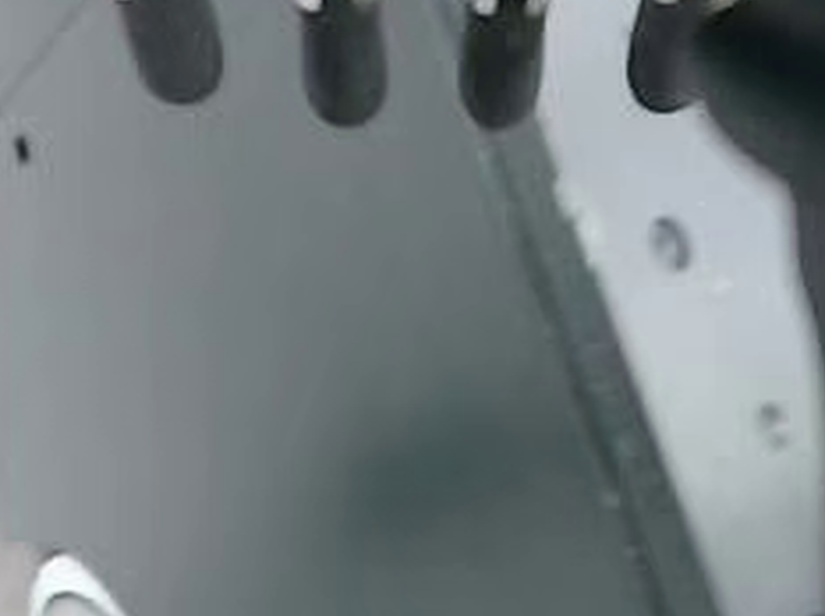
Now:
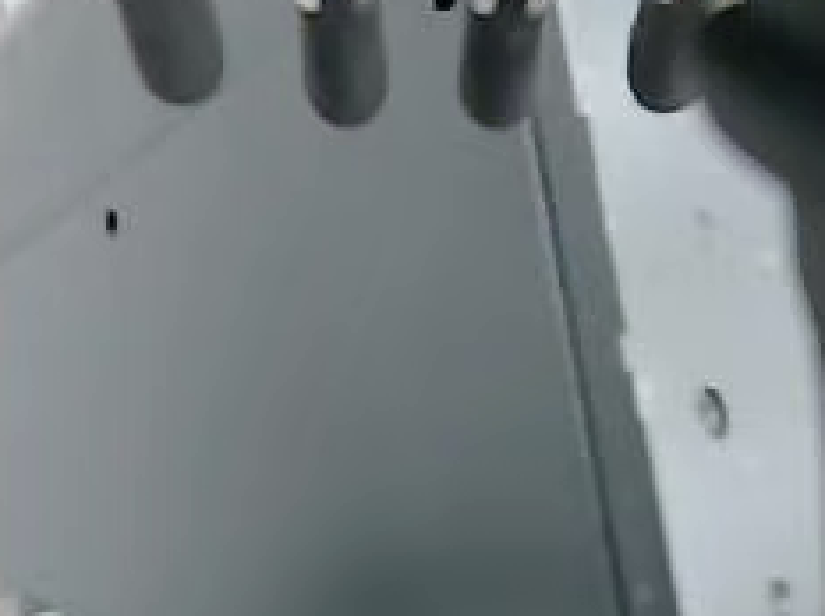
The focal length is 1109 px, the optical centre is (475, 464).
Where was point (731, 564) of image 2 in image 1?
[713, 394]
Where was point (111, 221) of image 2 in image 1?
[21, 149]
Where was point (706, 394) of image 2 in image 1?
[660, 226]
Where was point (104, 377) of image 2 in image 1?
[55, 310]
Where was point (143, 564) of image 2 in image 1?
[135, 493]
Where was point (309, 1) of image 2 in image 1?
on the gripper
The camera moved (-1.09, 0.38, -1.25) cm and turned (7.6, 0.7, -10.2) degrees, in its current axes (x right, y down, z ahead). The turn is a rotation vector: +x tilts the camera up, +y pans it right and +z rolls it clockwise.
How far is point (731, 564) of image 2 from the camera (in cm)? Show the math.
In image 1: (713, 394)
Lens distortion: small
With the camera's turn undone = (713, 394) rotated by (-7.6, -0.7, 10.2) degrees = (695, 583)
Disparity in x = 695 - 731 = -36 px
Pixels from centre = 695 - 475 = 220 px
Depth = (focal length * move right - pixels from centre * move ahead) / disparity = (1109 * (-1.09) - 220 * (-1.25)) / (-36) = (-1208.81 - (-275)) / (-36) = -933.81 / (-36) = 25.9 cm
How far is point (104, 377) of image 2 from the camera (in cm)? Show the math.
In image 1: (55, 310)
Lens distortion: small
With the camera's turn undone = (55, 310) rotated by (-7.6, -0.7, 10.2) degrees = (66, 385)
Disparity in x = 66 - 104 = -38 px
Pixels from centre = 66 - 475 = -409 px
Depth = (focal length * move right - pixels from centre * move ahead) / disparity = (1109 * (-1.09) - (-409) * (-1.25)) / (-38) = (-1208.81 - 511.25) / (-38) = -1720.06 / (-38) = 45.3 cm
